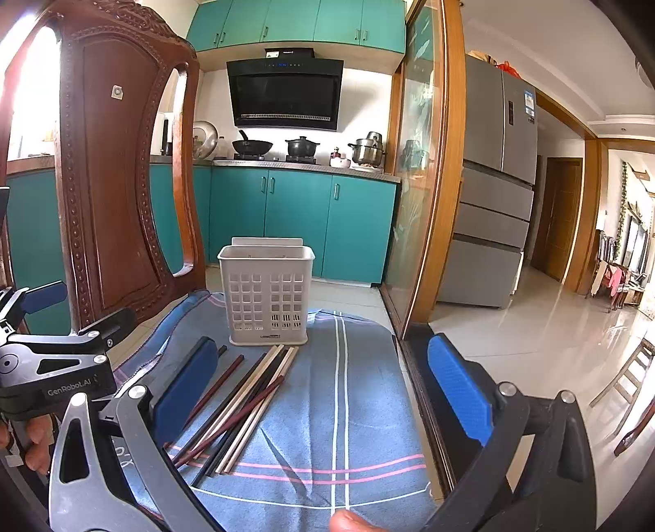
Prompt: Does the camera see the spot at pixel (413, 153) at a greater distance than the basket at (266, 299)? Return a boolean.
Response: True

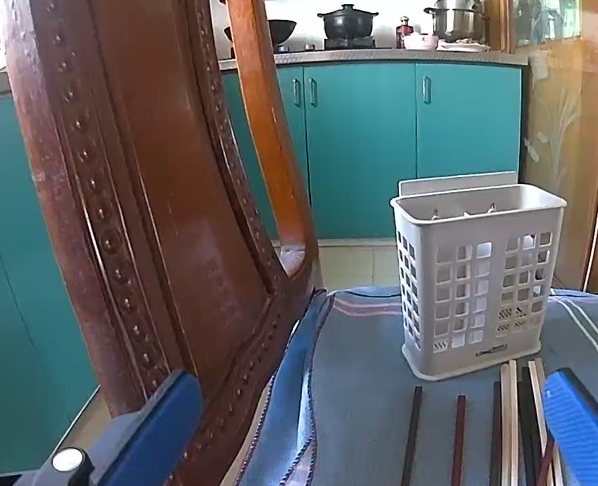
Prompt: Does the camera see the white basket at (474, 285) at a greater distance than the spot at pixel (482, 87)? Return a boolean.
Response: False

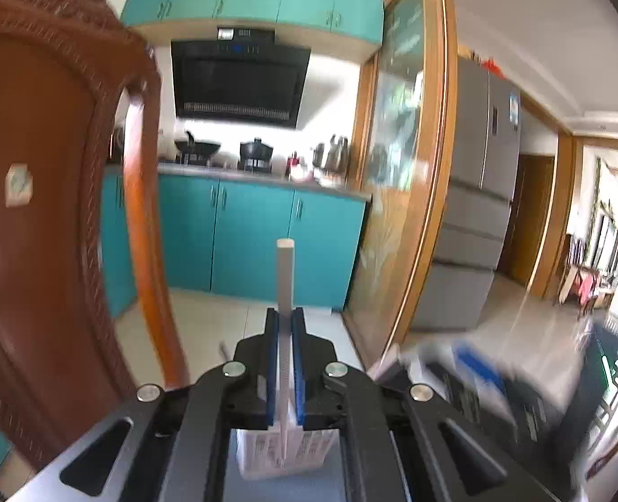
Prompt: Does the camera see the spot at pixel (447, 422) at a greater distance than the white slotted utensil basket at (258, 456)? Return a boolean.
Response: False

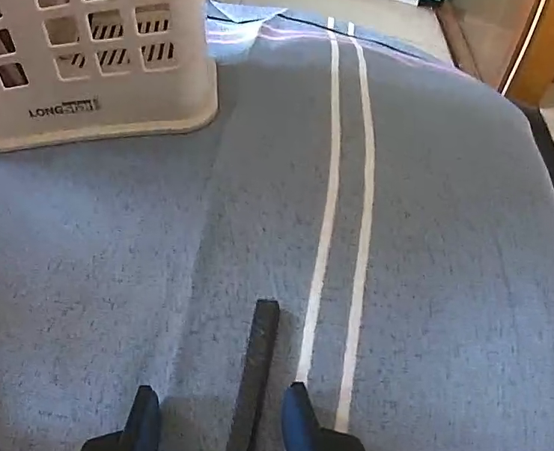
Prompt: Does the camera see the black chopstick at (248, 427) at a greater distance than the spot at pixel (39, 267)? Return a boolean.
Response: False

